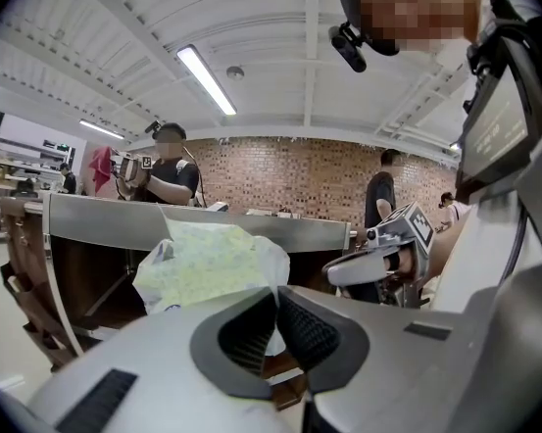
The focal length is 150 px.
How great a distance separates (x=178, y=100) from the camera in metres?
1.748

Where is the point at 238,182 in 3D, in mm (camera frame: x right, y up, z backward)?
(-528, 558, -2348)

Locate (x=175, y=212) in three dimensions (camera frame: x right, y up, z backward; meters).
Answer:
(-0.149, 0.007, -0.206)

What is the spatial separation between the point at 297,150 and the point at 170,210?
2.443 metres

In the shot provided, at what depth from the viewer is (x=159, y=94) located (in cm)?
152.5

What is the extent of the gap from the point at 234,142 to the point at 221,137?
30.0 cm

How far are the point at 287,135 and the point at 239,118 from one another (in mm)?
952

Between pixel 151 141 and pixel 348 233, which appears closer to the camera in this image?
pixel 348 233

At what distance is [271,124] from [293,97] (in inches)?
25.87

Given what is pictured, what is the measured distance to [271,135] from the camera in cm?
234.5

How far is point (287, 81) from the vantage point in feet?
4.969

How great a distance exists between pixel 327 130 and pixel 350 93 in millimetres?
761

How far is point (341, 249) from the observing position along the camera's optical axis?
0.408m

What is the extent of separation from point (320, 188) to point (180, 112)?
2808 millimetres

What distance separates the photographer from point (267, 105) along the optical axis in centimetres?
201.4

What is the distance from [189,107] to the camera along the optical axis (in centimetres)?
195.3

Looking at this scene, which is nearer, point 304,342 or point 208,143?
point 304,342

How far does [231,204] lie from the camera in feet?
7.672

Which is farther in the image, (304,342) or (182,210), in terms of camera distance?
(182,210)

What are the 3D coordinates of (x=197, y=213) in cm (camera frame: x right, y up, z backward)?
(-11.8, 0.5, -22.2)

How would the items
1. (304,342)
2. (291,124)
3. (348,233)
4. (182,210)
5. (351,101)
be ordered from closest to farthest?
(304,342), (182,210), (348,233), (351,101), (291,124)

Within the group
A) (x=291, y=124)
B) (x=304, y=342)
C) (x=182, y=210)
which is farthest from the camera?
(x=291, y=124)

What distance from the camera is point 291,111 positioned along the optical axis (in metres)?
2.108
